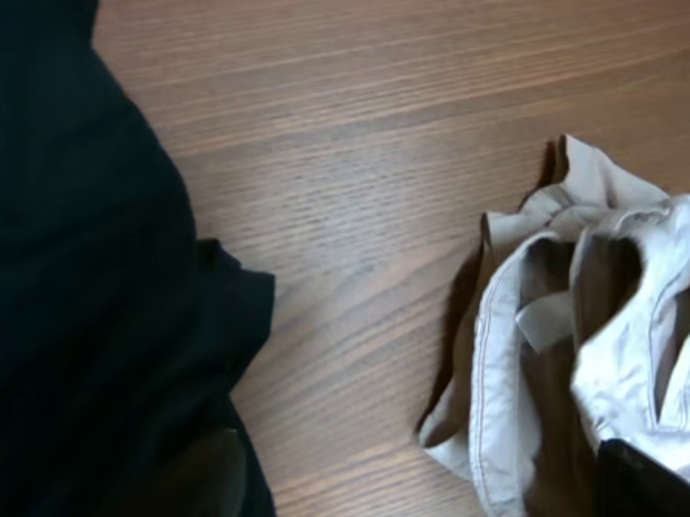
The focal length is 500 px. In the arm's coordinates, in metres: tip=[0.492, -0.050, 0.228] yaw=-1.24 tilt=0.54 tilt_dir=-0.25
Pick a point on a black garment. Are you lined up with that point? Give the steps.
Black garment: at (33, 278)
Where the gripper would land: (304, 327)
Error right in the picture ≈ -0.141 m
Error up in the picture ≈ 0.030 m
Picture right, in the arm's axes = (cos(yaw), sin(yaw)) = (cos(-1.24), sin(-1.24)) = (0.325, -0.946)
Picture up, in the arm's axes = (-sin(yaw), cos(yaw)) = (0.946, 0.325)
Move = error right · picture right + error up · picture up = -0.141 · (0.325, -0.946) + 0.030 · (0.946, 0.325) = (-0.017, 0.143) m
Target = tip + move = (0.492, -0.050) + (-0.017, 0.143) = (0.475, 0.093) m
Length of the move = √((-0.017)² + 0.143²) = 0.144 m
Lined up (within 0.02 m)? 0.144 ≥ 0.02, so no
